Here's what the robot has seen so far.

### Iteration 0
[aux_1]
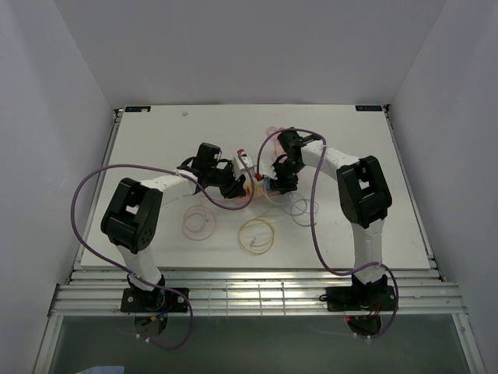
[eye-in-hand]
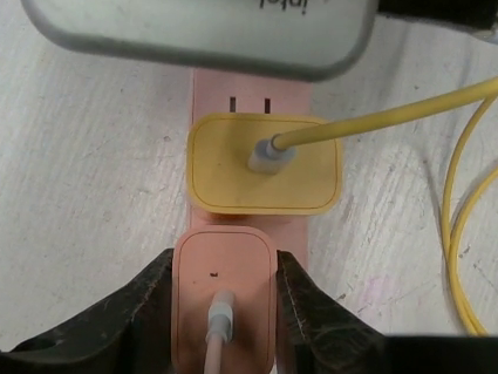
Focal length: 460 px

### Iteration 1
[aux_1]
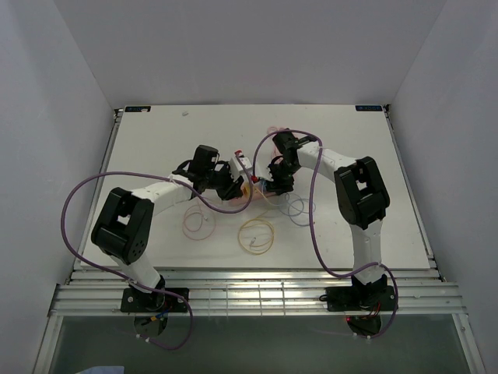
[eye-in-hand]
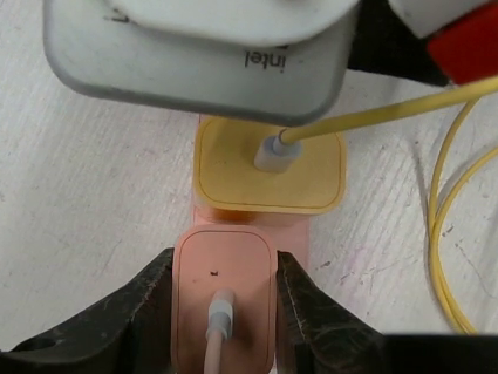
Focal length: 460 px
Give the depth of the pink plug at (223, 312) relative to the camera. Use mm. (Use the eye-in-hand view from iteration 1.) 115 millimetres
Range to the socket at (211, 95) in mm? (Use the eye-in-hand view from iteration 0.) 166 millimetres
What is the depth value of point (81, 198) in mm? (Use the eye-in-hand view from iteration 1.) 207 millimetres
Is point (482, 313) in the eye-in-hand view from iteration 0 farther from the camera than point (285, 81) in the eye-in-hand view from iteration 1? yes
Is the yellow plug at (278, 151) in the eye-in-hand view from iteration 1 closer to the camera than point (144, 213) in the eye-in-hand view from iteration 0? yes
